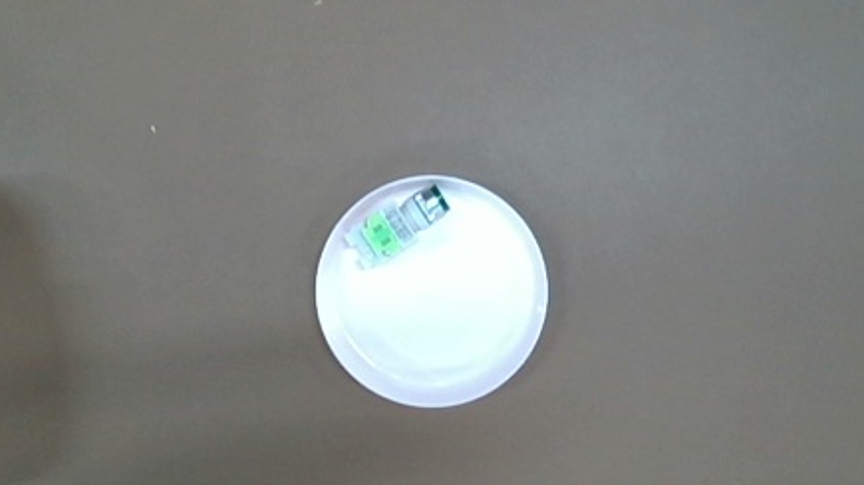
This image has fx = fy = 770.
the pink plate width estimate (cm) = 19
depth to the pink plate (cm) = 62
